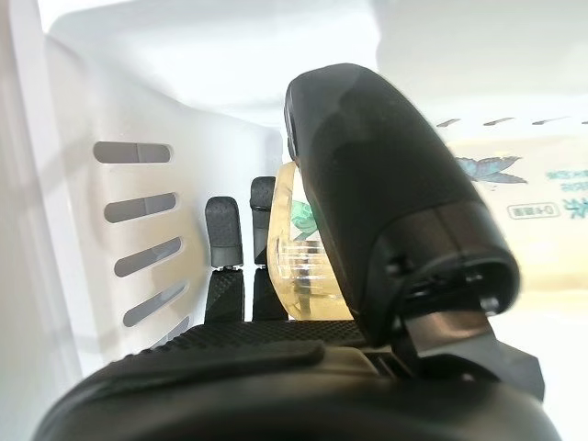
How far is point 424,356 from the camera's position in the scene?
0.05 metres

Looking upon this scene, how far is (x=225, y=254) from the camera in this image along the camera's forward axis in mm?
122

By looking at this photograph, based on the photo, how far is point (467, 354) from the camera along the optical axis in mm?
48

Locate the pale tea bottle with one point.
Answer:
(308,266)

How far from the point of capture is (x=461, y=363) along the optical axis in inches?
1.87

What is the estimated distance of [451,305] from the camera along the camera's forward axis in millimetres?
51
